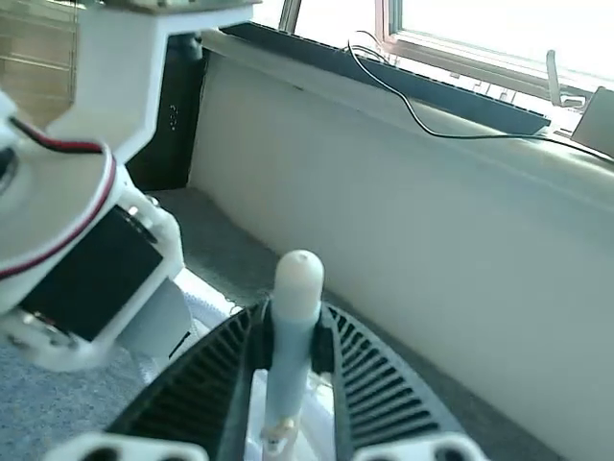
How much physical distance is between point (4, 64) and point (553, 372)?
0.763m

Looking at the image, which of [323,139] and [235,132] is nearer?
[323,139]

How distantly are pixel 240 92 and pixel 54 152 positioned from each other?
0.619 metres

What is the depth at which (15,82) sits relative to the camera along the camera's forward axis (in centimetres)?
59.2

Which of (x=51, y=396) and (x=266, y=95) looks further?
(x=266, y=95)

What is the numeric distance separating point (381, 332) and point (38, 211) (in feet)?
1.601

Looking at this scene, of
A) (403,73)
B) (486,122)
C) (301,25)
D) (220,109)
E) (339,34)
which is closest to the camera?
(486,122)

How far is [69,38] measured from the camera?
2.054ft

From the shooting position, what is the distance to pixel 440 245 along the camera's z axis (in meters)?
0.490

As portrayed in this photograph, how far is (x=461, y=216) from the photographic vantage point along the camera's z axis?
47.1 cm

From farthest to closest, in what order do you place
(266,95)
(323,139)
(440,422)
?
1. (266,95)
2. (323,139)
3. (440,422)

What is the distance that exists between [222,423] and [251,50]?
659mm

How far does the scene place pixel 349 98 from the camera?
1.771ft

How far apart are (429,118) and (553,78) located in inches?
22.32

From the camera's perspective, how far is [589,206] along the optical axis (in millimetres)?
391

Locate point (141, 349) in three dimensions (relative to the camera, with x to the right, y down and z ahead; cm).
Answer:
(-5.4, 3.6, 13.4)

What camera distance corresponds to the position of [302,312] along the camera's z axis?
0.385 ft

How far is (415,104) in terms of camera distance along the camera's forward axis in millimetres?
470

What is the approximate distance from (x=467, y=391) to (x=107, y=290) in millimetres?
461

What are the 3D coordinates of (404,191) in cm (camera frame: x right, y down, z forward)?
(10.2, -4.7, 51.3)

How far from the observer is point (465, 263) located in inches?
18.64

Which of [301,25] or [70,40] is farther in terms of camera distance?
[301,25]

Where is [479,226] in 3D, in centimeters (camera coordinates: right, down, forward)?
(17.1, -0.5, 46.0)
